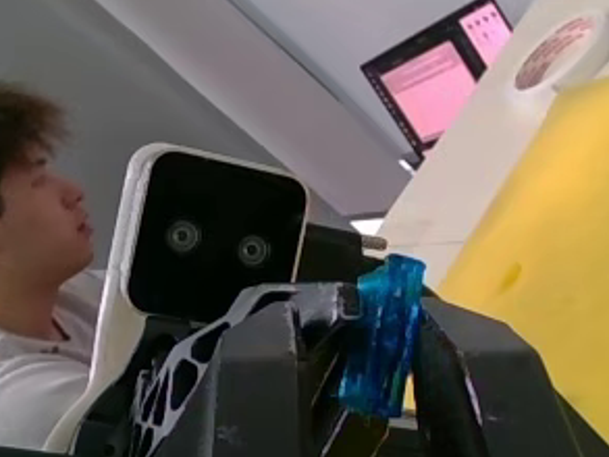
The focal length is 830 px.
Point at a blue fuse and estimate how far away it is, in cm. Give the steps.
Position in the image: (383, 337)
Opposite edges: (368, 413), (398, 254)
Apparent span = sqrt((398 - 368)**2 + (413 - 254)**2) = 162 px
Actual span ~ 2.0 cm
Depth = focal length * actual span / apparent span = 830 * 2.0 / 162 = 10.2 cm
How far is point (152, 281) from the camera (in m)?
0.207
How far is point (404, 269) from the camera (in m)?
0.102
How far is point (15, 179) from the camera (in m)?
0.871
